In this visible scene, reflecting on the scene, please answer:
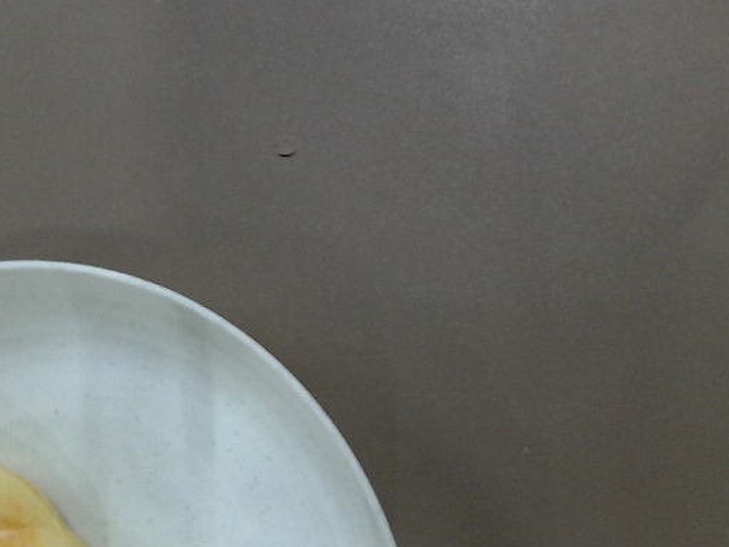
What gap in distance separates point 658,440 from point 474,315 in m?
0.06

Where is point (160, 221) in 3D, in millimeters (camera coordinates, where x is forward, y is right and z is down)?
(195, -62, -16)

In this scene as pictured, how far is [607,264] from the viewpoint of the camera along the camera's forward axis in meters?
0.18

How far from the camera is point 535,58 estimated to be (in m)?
0.19

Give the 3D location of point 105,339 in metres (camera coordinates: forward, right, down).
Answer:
(0.184, -0.074, 0.019)

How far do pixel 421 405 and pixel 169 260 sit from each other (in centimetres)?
8.6

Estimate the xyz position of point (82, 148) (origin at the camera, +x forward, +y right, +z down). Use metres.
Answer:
(0.199, -0.088, -0.039)

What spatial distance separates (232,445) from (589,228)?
0.12 metres

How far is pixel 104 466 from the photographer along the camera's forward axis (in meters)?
0.19

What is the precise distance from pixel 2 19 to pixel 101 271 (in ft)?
0.32

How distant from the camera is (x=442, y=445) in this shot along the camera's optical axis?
18.6cm

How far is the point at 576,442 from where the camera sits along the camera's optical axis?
18.4 cm

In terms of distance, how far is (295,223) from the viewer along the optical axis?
0.19 m

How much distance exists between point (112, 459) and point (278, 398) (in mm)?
54

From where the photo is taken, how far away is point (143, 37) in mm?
199

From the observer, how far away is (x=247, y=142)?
195 millimetres

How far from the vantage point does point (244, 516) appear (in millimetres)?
183

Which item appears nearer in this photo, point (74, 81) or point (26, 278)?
point (26, 278)

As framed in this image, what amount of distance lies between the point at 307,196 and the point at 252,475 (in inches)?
3.18
